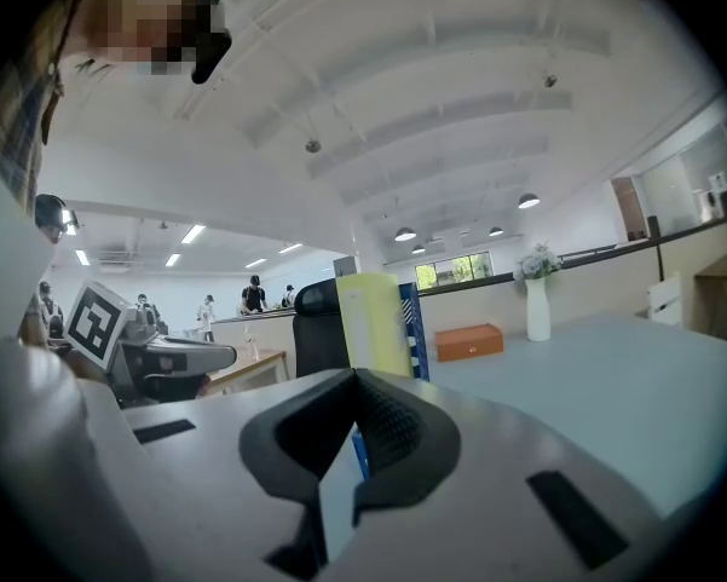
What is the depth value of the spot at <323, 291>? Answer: 0.90 m.
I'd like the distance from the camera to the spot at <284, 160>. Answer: 2.59 m.
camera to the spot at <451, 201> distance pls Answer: 4.38 m.
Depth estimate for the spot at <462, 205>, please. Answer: 4.49 m.
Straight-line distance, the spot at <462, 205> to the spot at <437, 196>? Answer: 0.88 m.
